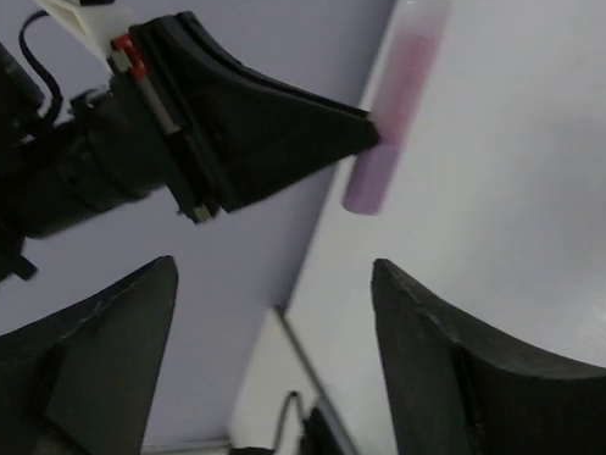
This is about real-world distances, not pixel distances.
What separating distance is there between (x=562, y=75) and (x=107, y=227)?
0.536 m

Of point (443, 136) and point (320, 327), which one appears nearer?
point (443, 136)

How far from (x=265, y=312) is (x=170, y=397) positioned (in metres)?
0.213

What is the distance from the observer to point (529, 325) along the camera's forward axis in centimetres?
37.5

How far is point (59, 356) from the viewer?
7.6cm

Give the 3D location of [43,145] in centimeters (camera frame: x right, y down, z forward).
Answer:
(-13.3, -4.2, 23.8)

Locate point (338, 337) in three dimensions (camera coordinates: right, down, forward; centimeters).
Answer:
(4.5, 14.1, 62.6)

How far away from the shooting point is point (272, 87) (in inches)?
9.44

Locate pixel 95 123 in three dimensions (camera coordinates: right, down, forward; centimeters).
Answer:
(-10.1, -5.1, 22.9)

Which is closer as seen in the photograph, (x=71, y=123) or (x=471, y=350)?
(x=471, y=350)

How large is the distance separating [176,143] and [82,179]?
5.6cm

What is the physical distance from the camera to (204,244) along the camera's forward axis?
0.679 meters

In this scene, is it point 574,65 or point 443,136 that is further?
point 443,136

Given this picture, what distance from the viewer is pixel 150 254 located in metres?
0.660

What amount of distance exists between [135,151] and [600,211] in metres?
0.305

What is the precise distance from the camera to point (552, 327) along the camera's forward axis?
358mm

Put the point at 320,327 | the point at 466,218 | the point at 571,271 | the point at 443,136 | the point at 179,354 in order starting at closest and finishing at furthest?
the point at 571,271 < the point at 466,218 < the point at 443,136 < the point at 320,327 < the point at 179,354

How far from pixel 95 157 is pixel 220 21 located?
37.7cm

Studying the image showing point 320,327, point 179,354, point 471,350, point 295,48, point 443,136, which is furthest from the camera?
point 179,354

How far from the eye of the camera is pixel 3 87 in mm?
219

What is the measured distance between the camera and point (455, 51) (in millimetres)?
472

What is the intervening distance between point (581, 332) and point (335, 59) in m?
0.430

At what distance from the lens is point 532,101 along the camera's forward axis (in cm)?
38.8
